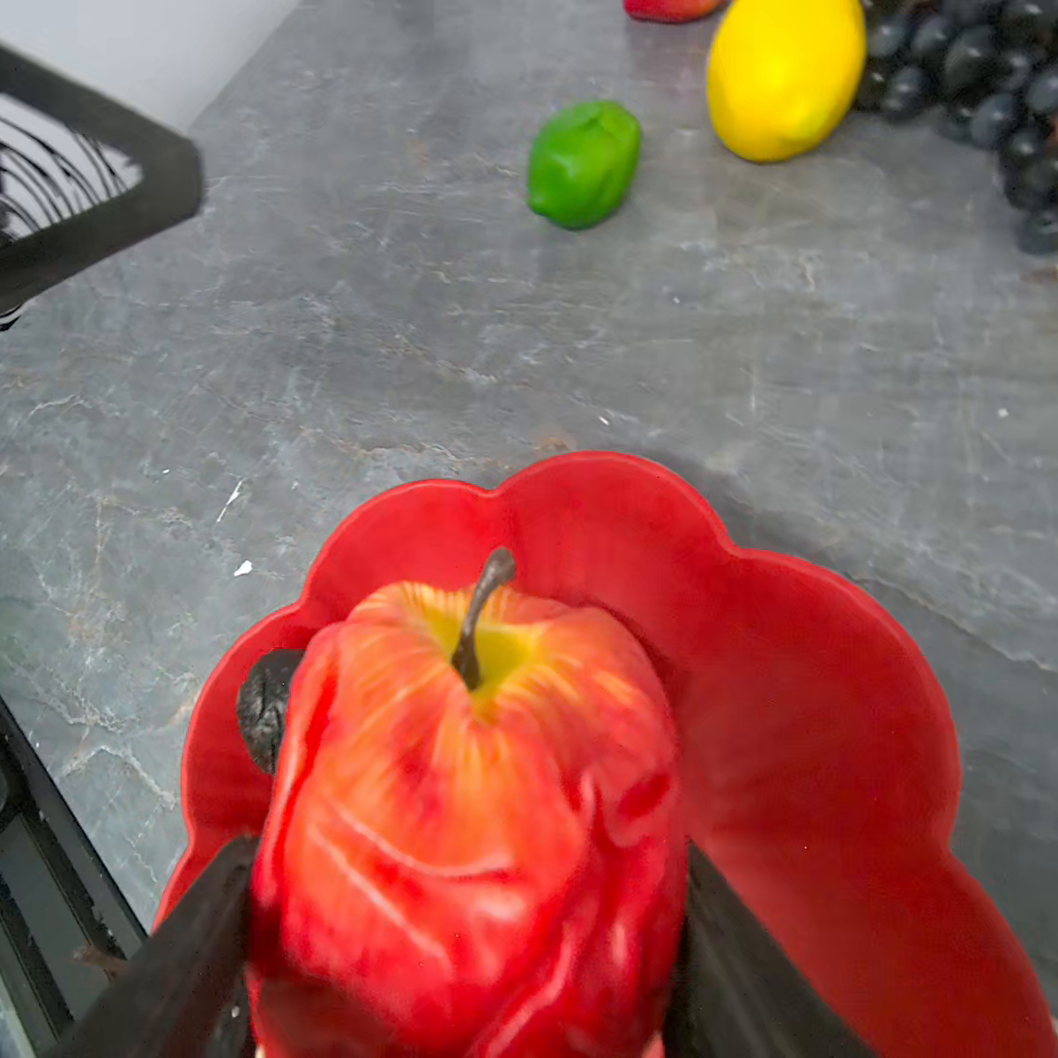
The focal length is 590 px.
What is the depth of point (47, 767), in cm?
30.6
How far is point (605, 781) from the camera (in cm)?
6.9
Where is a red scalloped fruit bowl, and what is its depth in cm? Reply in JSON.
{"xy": [804, 692], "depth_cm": 18.6}
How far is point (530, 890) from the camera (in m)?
0.061
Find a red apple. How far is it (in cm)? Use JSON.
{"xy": [469, 887], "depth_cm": 6.2}
